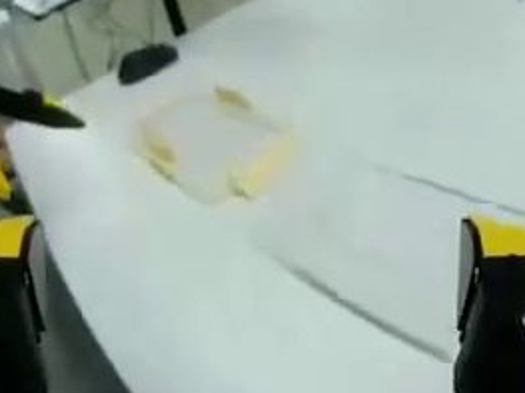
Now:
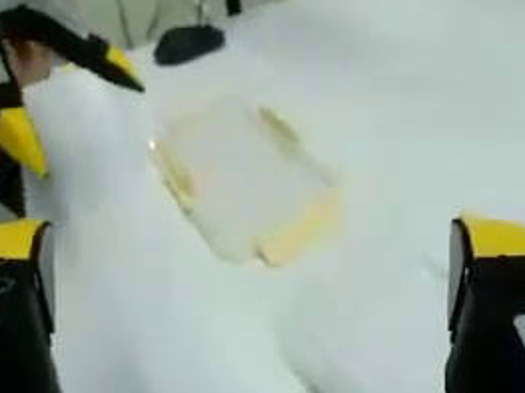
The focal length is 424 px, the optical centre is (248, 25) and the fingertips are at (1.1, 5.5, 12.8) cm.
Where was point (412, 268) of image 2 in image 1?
[363, 174]
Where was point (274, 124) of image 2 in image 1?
[230, 100]
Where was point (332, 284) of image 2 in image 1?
[298, 199]
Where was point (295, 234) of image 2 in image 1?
[262, 172]
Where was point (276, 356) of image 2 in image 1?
[261, 259]
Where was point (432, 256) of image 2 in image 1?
[379, 164]
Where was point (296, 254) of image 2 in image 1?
[266, 186]
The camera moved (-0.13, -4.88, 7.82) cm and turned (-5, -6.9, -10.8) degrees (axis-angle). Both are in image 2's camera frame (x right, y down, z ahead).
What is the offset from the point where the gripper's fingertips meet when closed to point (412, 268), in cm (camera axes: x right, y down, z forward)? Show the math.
Same point in image 1: (363, 174)
Lens distortion: too large to triangulate
Depth by eye: about 22.2 cm
Right of the camera: about 10.4 cm
Down from the camera: about 15.4 cm
Offset = (right, down, depth) - fingertips = (10.4, 15.4, 22.2) - (1.1, 5.5, 12.8) = (9.3, 9.9, 9.4) cm
Between the fingers? no
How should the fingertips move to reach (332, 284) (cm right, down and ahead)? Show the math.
Same point in image 1: (298, 199)
Lens distortion: too large to triangulate
Depth by eye: about 22.4 cm
Right of the camera: about 5.2 cm
Down from the camera: about 16.1 cm
Offset = (right, down, depth) - fingertips = (5.2, 16.1, 22.4) - (1.1, 5.5, 12.8) = (4.1, 10.6, 9.6) cm
Between the fingers? no
